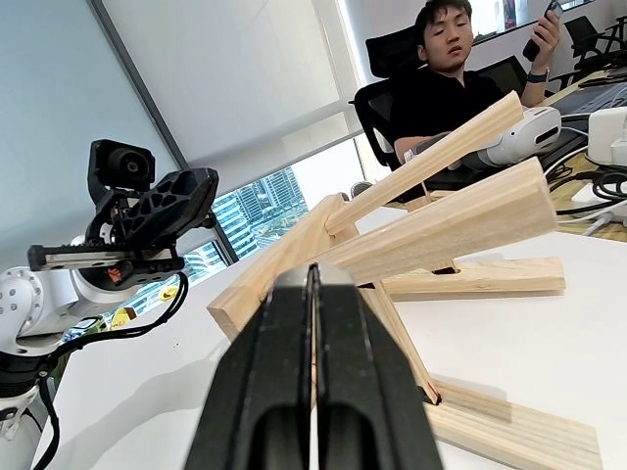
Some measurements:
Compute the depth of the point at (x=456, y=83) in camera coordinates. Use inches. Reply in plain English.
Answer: 43 inches, roughly.
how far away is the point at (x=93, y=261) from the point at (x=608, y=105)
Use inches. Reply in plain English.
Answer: It comes to 43 inches.
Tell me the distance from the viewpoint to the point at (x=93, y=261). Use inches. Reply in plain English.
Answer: It's roughly 7 inches from the lens.
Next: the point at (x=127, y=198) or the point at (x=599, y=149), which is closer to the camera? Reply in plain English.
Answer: Looks like the point at (x=127, y=198).
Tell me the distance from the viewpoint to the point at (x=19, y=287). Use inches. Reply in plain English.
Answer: Approximately 9 inches.
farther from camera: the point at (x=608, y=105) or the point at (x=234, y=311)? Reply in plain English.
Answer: The point at (x=608, y=105) is further away.
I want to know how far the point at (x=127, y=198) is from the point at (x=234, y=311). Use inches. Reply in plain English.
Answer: Looks like 5 inches.
